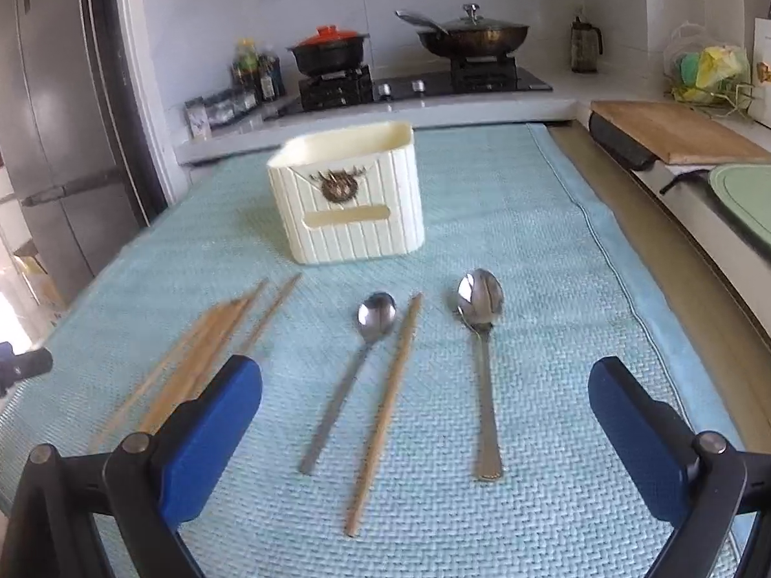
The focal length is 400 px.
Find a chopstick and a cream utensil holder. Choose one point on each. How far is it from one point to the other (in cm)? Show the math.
Chopstick: at (377, 441), depth ≈ 25.0 cm
Cream utensil holder: at (345, 187), depth ≈ 40.8 cm
Gap across the image ≈ 20.1 cm
Depth gap = 40.8 - 25.0 = 15.8 cm
Distance = √(gap across the image² + depth gap²) = √(20.1² + 15.8²) = 25.6 cm
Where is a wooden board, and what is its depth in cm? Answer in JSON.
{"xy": [675, 132], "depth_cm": 51.2}
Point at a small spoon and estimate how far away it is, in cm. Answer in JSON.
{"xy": [481, 299], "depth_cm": 35.0}
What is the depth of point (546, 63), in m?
1.28
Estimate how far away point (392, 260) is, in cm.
45.5
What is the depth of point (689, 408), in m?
0.23
